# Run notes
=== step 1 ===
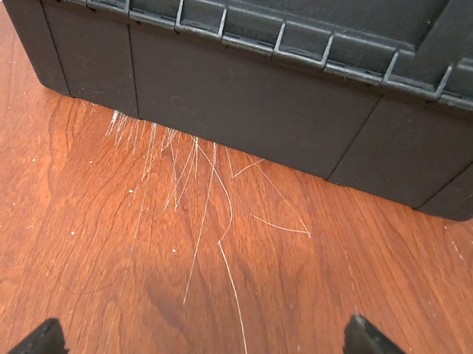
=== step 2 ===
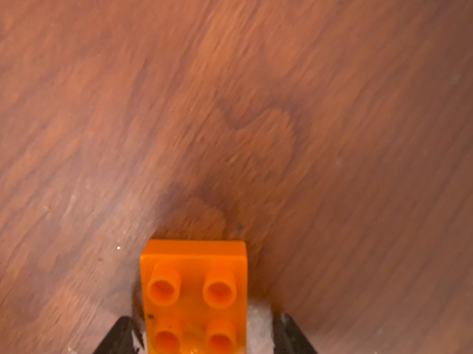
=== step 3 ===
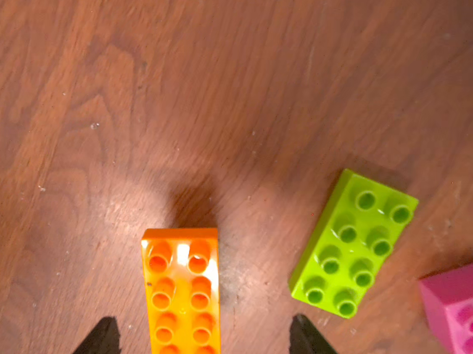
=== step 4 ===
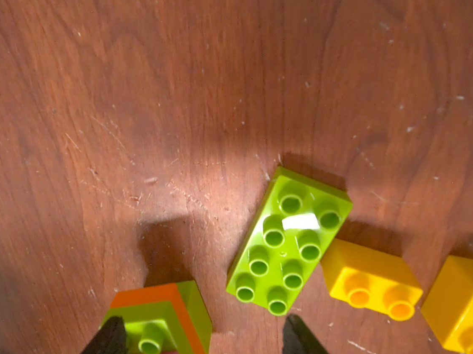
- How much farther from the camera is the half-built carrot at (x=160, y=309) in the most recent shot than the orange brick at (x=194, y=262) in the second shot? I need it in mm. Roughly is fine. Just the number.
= 39
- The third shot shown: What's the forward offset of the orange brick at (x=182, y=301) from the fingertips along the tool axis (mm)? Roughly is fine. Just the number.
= 22
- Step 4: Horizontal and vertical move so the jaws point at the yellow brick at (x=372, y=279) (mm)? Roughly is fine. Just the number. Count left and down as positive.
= -64, -3
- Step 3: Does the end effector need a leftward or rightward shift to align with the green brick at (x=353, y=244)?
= right
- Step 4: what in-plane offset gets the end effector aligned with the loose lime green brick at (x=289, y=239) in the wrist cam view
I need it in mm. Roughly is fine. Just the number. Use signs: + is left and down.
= -33, -11
